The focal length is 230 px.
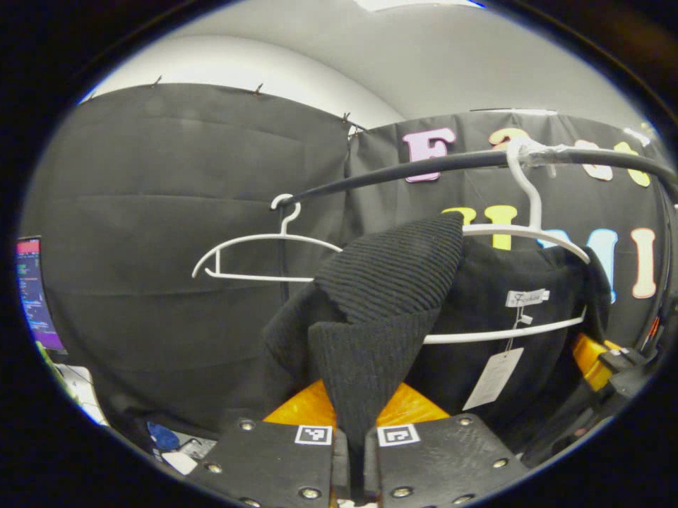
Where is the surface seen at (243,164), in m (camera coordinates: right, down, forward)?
(-0.425, -0.444, 0.858)

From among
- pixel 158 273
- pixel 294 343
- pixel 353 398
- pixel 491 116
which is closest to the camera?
pixel 353 398

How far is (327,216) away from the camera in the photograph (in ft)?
3.747

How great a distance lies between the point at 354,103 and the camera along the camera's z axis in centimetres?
209.8

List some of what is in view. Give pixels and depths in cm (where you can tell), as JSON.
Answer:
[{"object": "white hanger", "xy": [523, 231]}, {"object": "black knitted garment", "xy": [395, 283], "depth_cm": 9.6}, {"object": "dark rail", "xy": [395, 176], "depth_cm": 26.4}]

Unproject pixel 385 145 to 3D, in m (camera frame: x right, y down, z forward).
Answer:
(0.261, -0.721, 1.157)

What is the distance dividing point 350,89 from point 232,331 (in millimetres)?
3009

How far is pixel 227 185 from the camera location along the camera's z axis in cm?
81.3

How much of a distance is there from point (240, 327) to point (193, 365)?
0.309 meters

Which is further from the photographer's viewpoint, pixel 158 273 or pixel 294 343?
pixel 158 273

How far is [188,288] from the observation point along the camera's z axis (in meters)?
0.707

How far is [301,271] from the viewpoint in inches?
41.11

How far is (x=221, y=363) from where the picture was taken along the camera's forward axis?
76.7 cm

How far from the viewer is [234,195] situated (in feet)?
2.727

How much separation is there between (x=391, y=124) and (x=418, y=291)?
1.428 metres

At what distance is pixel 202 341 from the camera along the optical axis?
72.8 centimetres

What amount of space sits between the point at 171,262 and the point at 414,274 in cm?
86.5

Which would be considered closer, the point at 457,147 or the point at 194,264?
the point at 194,264
